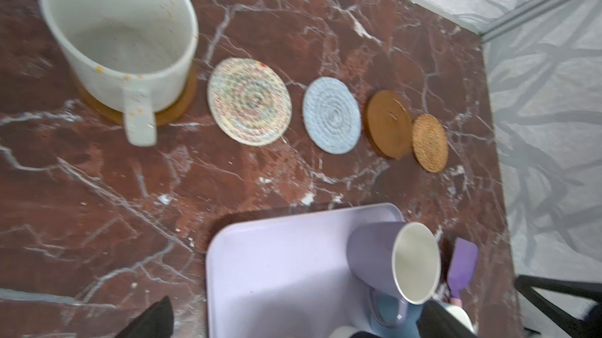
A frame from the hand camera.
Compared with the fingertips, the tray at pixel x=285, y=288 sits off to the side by 0.01 metres left.
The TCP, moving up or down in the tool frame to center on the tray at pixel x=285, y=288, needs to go 0.17 metres down.
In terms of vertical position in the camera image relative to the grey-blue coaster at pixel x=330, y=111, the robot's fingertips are further down.
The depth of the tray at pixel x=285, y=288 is 0.31 metres.
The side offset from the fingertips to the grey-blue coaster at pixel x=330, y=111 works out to 0.06 metres right.
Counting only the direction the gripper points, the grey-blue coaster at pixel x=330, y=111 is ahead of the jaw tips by 0.31 metres.
